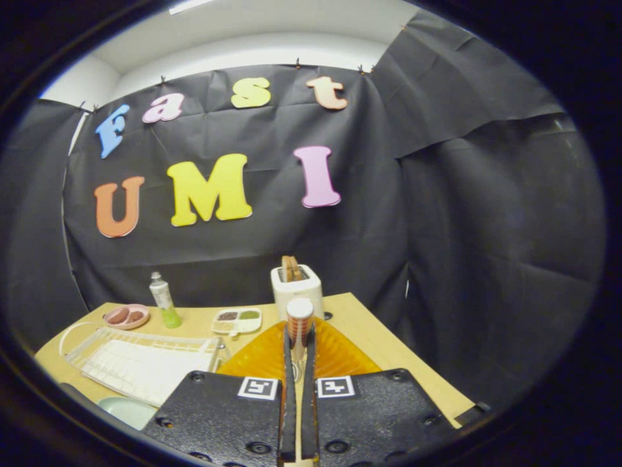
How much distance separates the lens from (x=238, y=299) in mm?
797

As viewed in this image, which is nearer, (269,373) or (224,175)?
(269,373)

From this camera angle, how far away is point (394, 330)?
976mm

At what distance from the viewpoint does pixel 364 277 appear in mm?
920

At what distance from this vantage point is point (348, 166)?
2.886 ft

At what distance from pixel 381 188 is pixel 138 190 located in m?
1.101

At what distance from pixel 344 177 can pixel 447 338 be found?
3.040 ft

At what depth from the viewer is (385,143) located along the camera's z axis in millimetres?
894

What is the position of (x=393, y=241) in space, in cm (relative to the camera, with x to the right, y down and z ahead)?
(38.8, 4.1, 92.7)

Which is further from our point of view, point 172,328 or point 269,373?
point 172,328

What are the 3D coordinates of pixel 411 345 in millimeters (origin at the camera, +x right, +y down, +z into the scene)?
(551, 680, 869)

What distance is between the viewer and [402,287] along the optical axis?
0.960 m

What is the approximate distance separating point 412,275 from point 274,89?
125.8 cm

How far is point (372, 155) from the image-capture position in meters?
0.899

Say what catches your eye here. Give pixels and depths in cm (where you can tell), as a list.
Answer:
- wooden table [392,354]: 37.2 cm
- green-bottomed bottle [163,299]: 49.2 cm
- small divided tray [238,320]: 57.9 cm
- ribbed orange basket [341,355]
- pale green plate [128,410]
- pink dish [126,316]

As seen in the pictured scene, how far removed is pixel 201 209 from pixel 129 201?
1.254 feet

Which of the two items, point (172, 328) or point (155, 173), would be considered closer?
point (172, 328)

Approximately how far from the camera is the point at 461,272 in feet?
1.958
